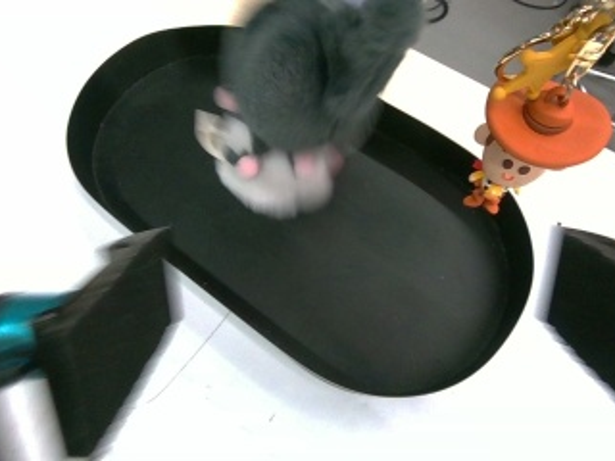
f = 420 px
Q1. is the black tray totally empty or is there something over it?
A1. it's not totally clear, there's a fuzzy grey plush thing in or over it.

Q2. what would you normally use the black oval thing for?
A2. holding or carrying small items

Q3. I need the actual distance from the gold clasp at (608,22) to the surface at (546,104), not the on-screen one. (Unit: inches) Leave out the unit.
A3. 1.3

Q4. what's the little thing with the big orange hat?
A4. it's a small cowboy figure keychain.

